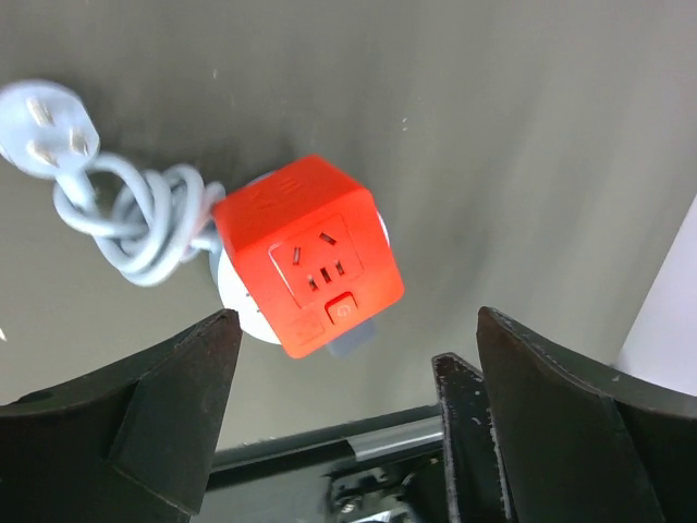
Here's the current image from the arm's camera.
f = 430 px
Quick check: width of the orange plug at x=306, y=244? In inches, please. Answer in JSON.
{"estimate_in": 2.3}

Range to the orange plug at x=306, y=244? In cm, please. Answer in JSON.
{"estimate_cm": 16.3}

